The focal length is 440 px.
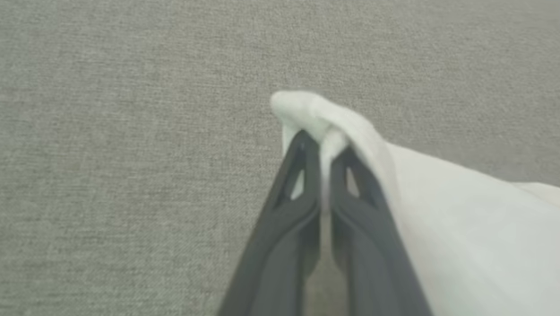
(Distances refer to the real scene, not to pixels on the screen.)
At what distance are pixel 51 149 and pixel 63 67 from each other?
0.051m

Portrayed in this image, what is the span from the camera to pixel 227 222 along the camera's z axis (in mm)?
178

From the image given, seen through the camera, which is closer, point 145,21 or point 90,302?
point 90,302

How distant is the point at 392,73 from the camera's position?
25.0 cm

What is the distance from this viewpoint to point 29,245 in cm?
16.4

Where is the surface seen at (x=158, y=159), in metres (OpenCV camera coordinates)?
(-0.050, 0.000, 0.192)

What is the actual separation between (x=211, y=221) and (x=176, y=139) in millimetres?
44

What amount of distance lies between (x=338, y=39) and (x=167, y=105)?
0.376ft

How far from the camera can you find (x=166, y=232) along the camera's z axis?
17.2cm

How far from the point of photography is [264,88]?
22.7cm

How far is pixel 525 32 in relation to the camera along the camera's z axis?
311 mm

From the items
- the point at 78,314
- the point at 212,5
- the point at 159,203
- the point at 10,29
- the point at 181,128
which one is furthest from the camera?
the point at 212,5

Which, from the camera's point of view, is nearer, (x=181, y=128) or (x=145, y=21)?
(x=181, y=128)

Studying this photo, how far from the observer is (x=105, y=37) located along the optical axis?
0.239 metres

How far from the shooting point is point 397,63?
0.257 metres

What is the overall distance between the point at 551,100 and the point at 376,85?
0.385 ft

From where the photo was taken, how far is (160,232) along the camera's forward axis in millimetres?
172

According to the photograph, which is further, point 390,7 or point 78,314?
point 390,7

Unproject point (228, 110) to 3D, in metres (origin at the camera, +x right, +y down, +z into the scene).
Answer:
(-0.024, -0.023, 0.214)

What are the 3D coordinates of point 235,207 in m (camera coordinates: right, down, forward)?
(-0.017, 0.019, 0.182)

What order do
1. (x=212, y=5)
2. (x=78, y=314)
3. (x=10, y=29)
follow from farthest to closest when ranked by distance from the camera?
1. (x=212, y=5)
2. (x=10, y=29)
3. (x=78, y=314)

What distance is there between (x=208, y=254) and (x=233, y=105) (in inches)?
3.04

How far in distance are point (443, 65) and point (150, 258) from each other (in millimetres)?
198
